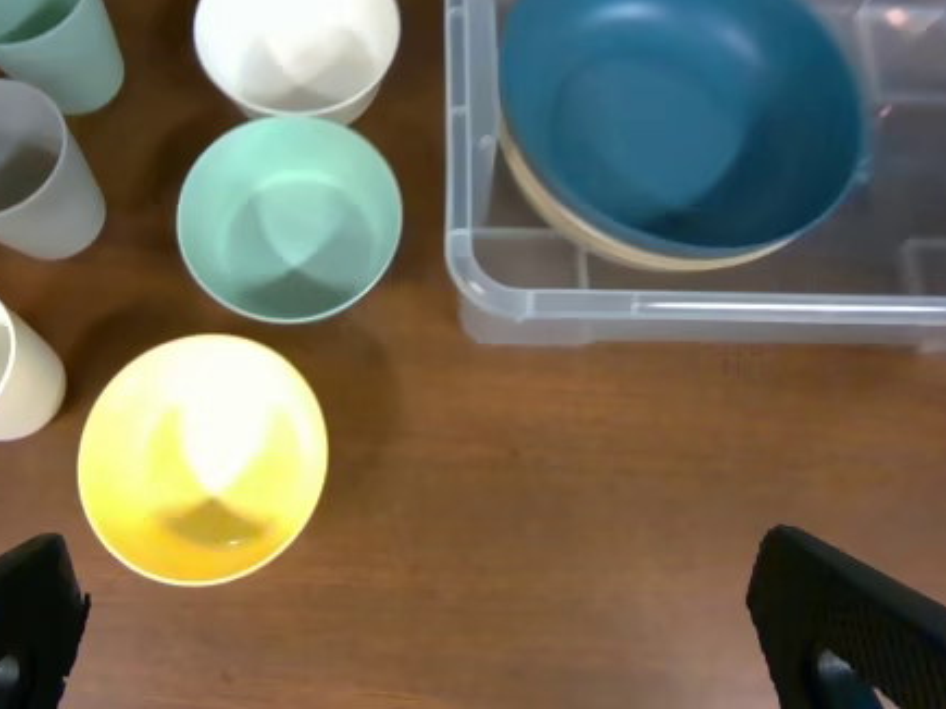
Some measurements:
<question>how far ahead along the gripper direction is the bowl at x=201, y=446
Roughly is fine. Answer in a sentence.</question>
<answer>It's 243 mm.</answer>
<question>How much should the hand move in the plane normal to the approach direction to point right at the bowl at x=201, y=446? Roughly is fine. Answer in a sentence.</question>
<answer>Aligning the claw with the bowl at x=201, y=446 in the tool frame takes 122 mm left and 159 mm down.</answer>
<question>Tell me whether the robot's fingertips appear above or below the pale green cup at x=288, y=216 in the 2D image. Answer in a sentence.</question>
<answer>In the 2D image, the robot's fingertips are below the pale green cup at x=288, y=216.</answer>
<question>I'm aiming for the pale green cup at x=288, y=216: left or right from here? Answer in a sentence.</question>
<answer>I'm going with left.</answer>
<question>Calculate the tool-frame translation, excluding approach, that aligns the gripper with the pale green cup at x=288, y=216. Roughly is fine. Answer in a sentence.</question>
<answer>Aligning the claw with the pale green cup at x=288, y=216 in the end effector's frame takes 82 mm left and 59 mm down.</answer>
